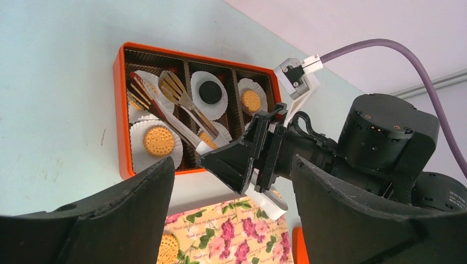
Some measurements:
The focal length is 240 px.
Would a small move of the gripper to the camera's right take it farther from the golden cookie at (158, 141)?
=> yes
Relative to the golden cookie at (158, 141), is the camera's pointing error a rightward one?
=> yes
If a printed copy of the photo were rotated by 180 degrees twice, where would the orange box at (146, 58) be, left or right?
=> left
